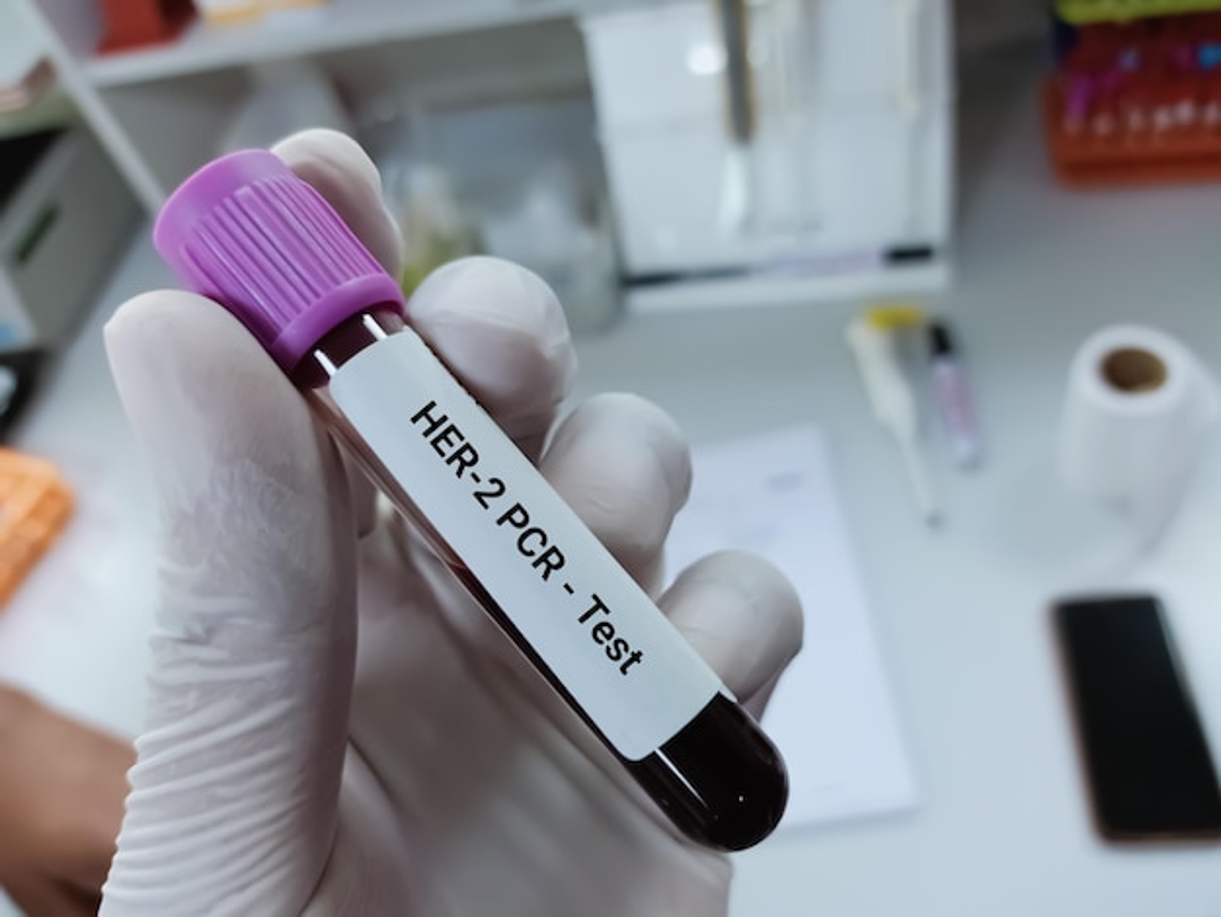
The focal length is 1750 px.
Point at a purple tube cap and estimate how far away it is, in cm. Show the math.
Pixel: (270, 252)
Endpoints: (178, 190), (400, 313)
Span in pixels = sqrt((400 - 178)^2 + (313 - 190)^2) = 254 px
Actual span ≈ 2.3 cm
Depth = focal length * actual span / span in pixels = 1750 * 2.3 / 254 = 15.8 cm
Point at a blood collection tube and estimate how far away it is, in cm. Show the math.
Pixel: (471, 490)
Endpoints: (196, 174), (763, 836)
Span in pixels = sqrt((763 - 196)^2 + (836 - 174)^2) = 872 px
Actual span ≈ 7.8 cm
Depth = focal length * actual span / span in pixels = 1750 * 7.8 / 872 = 15.7 cm
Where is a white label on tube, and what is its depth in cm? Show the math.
Pixel: (525, 549)
Endpoints: (361, 354), (677, 728)
Span in pixels = sqrt((677 - 361)^2 + (728 - 354)^2) = 490 px
Actual span ≈ 4.4 cm
Depth = focal length * actual span / span in pixels = 1750 * 4.4 / 490 = 15.7 cm
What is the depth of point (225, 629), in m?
0.163
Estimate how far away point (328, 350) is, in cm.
15.9
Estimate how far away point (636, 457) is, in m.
0.183
